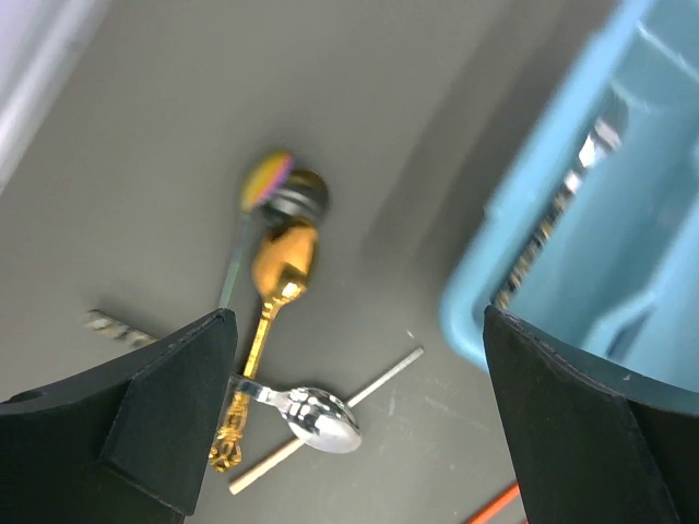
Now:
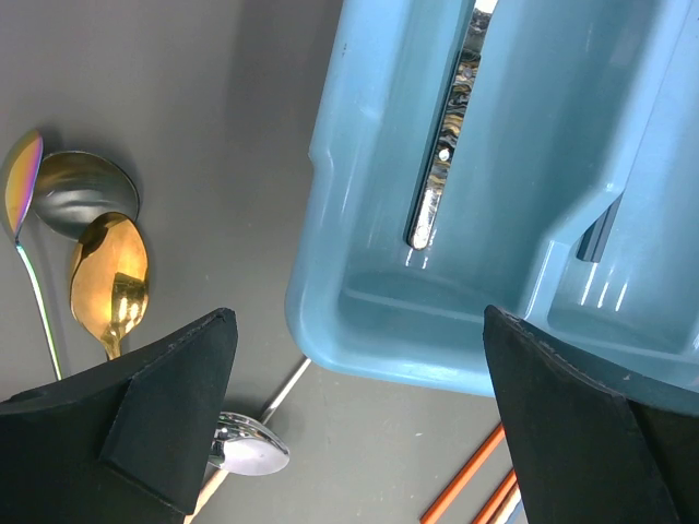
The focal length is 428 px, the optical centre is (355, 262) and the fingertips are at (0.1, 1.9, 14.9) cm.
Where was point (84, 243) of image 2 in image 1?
[275, 233]
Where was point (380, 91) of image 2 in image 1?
[540, 187]
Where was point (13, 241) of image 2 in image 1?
[239, 211]
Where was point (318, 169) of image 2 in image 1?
[490, 221]
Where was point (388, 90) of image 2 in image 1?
[544, 187]
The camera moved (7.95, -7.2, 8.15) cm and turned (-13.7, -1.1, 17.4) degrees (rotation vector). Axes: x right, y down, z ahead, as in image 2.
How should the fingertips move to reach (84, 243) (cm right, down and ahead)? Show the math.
Same point in image 1: (275, 233)
Lens distortion: small
With the camera's turn undone = (275, 233) rotated by (13.7, 1.1, -17.4) degrees = (259, 154)
Disparity in x = 259 - 84 = 175 px
Pixels from centre = 259 - 355 = -96 px
Depth = (focal length · move right - pixels from centre · move ahead) / disparity = (428 · 7.95 - (-96) · 8.15) / 175 = (3402.6 - (-782.4)) / 175 = 4185 / 175 = 23.9 cm
Right of the camera ≈ -15.3 cm
Down from the camera ≈ -1.1 cm
From the fingertips = (right, down, depth) - fingertips = (-15.3, -1.1, 23.9) - (0.1, 1.9, 14.9) = (-15.4, -3.0, 9.0) cm
Between the fingers? no
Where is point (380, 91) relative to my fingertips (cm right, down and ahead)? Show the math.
Same point in image 1: (540, 187)
Lens distortion: small
With the camera's turn undone = (540, 187) rotated by (13.7, 1.1, -17.4) degrees = (517, 14)
Disparity in x = 517 - 380 = 137 px
Pixels from centre = 517 - 355 = 162 px
Depth = (focal length · move right - pixels from centre · move ahead) / disparity = (428 · 7.95 - 162 · 8.15) / 137 = (3402.6 - 1320.3) / 137 = 2082.3 / 137 = 15.2 cm
Right of the camera = (x - centre x) · depth / focal length = (380 - 355) · 15.2 / 428 = 0.9 cm
Down from the camera = (y - centre y) · depth / focal length = (91 - 262) · 15.2 / 428 = -6.1 cm
From the fingertips = (right, down, depth) - fingertips = (0.9, -6.1, 15.2) - (0.1, 1.9, 14.9) = (0.8, -8.0, 0.3) cm
Between the fingers? no
